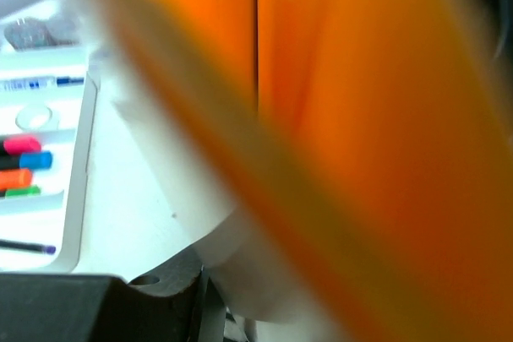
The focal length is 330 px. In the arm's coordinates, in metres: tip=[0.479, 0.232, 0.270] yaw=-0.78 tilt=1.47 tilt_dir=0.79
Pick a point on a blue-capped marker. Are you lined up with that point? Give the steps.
Blue-capped marker: at (34, 161)
Going straight down, the gripper lands at: (247, 323)
Error right in the image ≈ -0.284 m
Error up in the image ≈ 0.186 m
Image right, in the arm's axes = (cos(yaw), sin(yaw)) = (cos(-0.78), sin(-0.78)) = (0.711, -0.703)
Image up, in the arm's axes = (-sin(yaw), cos(yaw)) = (0.703, 0.711)
Move = error right × image right + error up × image up = -0.284 × (0.711, -0.703) + 0.186 × (0.703, 0.711) = (-0.071, 0.332) m
Target = tip + move = (0.479, 0.232) + (-0.071, 0.332) = (0.408, 0.564) m
Length of the move = √((-0.071)² + 0.332²) = 0.340 m
Lined up (within 0.02 m)? 0.340 ≥ 0.02, so no
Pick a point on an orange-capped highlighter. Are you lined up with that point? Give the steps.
Orange-capped highlighter: at (15, 178)
Going straight down, the gripper lands at: (247, 323)
Error right in the image ≈ -0.297 m
Error up in the image ≈ 0.159 m
Image right, in the arm's axes = (cos(yaw), sin(yaw)) = (cos(-0.78), sin(-0.78)) = (0.711, -0.703)
Image up, in the arm's axes = (-sin(yaw), cos(yaw)) = (0.703, 0.711)
Move = error right × image right + error up × image up = -0.297 × (0.711, -0.703) + 0.159 × (0.703, 0.711) = (-0.099, 0.322) m
Target = tip + move = (0.479, 0.232) + (-0.099, 0.322) = (0.380, 0.554) m
Length of the move = √((-0.099)² + 0.322²) = 0.337 m
Lined up (within 0.02 m)? 0.337 ≥ 0.02, so no
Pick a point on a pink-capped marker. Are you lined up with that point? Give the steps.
Pink-capped marker: at (20, 144)
Going straight down, the gripper lands at: (247, 323)
Error right in the image ≈ -0.304 m
Error up in the image ≈ 0.207 m
Image right, in the arm's axes = (cos(yaw), sin(yaw)) = (cos(-0.78), sin(-0.78)) = (0.711, -0.703)
Image up, in the arm's axes = (-sin(yaw), cos(yaw)) = (0.703, 0.711)
Move = error right × image right + error up × image up = -0.304 × (0.711, -0.703) + 0.207 × (0.703, 0.711) = (-0.071, 0.361) m
Target = tip + move = (0.479, 0.232) + (-0.071, 0.361) = (0.408, 0.593) m
Length of the move = √((-0.071)² + 0.361²) = 0.368 m
Lined up (within 0.02 m)? 0.368 ≥ 0.02, so no
